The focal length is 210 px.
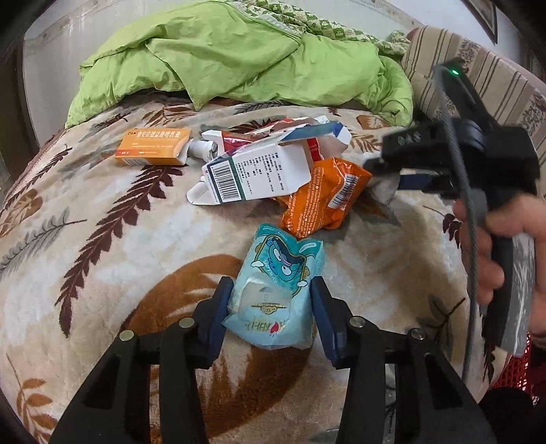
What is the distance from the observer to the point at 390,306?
12.8cm

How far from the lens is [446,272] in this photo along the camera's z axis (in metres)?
0.15

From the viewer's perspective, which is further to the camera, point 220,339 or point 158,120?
point 158,120

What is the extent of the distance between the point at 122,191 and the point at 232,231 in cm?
14.1

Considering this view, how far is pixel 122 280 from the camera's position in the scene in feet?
0.40

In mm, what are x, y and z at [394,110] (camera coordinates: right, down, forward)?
(348, -333, 455)

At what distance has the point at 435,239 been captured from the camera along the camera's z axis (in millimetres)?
181

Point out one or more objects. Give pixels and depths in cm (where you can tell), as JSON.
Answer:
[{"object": "leaf-patterned blanket", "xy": [102, 260], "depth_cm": 13.0}, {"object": "orange wrapper", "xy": [324, 202], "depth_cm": 15.7}, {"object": "light blue cartoon snack packet", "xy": [276, 273], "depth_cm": 11.6}, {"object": "striped cushion", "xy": [478, 79]}, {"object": "orange box", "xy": [154, 147], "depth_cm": 20.0}, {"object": "red mesh basket", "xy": [522, 359]}]

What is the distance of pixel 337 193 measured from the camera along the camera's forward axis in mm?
158

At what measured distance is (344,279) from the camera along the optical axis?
0.479ft

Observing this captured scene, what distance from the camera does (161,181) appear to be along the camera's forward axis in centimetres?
20.4

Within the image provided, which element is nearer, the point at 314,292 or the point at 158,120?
the point at 314,292

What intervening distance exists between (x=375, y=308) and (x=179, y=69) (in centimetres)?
50.7

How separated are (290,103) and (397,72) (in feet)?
1.35

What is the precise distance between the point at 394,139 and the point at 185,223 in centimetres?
18.1

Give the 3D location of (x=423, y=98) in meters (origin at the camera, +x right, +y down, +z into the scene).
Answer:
(0.503, -0.427, 0.461)

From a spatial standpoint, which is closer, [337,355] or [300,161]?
[337,355]

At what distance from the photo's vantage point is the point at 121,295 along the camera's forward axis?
0.374 feet
